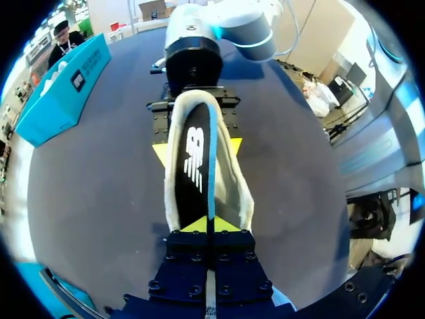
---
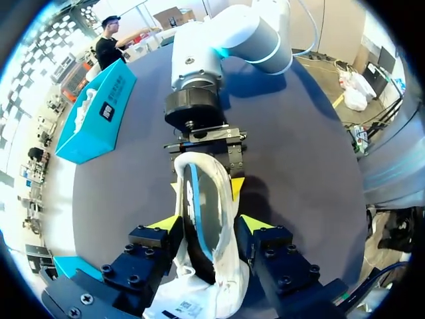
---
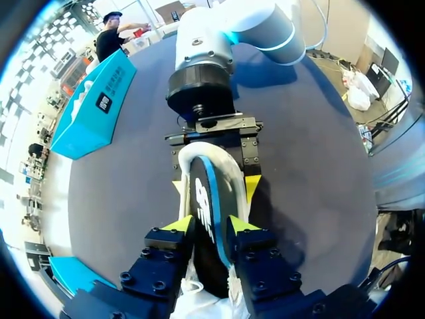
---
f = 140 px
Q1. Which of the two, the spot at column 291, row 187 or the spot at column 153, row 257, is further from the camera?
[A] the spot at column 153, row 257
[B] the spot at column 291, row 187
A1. [B] the spot at column 291, row 187

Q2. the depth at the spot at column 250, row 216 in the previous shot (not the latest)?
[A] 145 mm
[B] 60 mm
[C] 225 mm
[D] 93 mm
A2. [C] 225 mm

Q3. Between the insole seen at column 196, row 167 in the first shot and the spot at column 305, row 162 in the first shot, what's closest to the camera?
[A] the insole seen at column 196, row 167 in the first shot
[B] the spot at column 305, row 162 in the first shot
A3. [A] the insole seen at column 196, row 167 in the first shot

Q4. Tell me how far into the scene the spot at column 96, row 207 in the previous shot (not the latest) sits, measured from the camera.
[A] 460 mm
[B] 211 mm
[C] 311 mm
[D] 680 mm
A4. [C] 311 mm

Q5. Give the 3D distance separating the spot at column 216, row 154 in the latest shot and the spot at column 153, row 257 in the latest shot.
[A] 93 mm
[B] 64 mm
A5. [A] 93 mm

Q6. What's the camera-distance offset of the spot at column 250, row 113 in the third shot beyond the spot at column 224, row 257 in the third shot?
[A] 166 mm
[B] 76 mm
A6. [A] 166 mm

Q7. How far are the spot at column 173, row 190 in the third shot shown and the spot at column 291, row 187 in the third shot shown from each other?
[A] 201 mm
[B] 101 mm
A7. [A] 201 mm

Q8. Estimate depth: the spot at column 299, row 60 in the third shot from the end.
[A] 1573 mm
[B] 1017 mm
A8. [A] 1573 mm

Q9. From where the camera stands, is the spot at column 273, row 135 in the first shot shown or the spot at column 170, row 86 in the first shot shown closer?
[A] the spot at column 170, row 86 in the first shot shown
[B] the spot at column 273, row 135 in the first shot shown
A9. [A] the spot at column 170, row 86 in the first shot shown

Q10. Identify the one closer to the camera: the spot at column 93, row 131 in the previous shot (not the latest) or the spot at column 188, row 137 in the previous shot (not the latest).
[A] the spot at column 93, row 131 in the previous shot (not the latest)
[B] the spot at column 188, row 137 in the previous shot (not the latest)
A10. [B] the spot at column 188, row 137 in the previous shot (not the latest)

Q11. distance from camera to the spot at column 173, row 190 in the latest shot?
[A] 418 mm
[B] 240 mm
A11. [B] 240 mm

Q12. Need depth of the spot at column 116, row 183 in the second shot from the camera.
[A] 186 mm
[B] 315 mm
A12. [B] 315 mm

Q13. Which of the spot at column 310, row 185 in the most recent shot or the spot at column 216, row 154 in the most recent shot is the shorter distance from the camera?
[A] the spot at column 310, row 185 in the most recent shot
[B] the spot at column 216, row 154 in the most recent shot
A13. [B] the spot at column 216, row 154 in the most recent shot

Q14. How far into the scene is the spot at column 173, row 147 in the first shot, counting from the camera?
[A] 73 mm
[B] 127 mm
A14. [B] 127 mm

